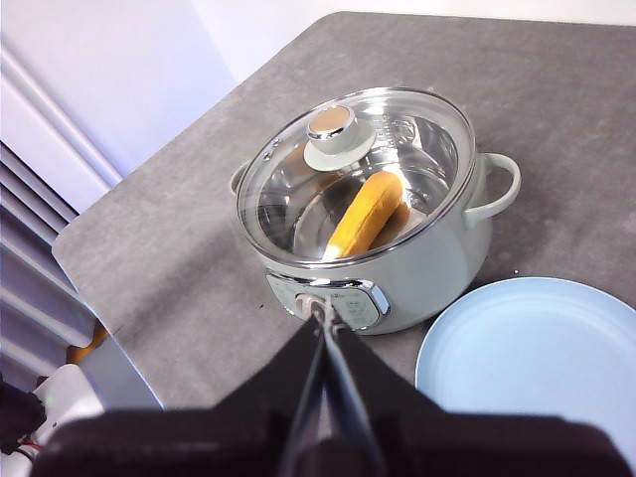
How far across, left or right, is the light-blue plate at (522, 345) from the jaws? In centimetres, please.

17.6 right

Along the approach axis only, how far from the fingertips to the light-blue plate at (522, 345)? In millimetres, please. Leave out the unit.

225

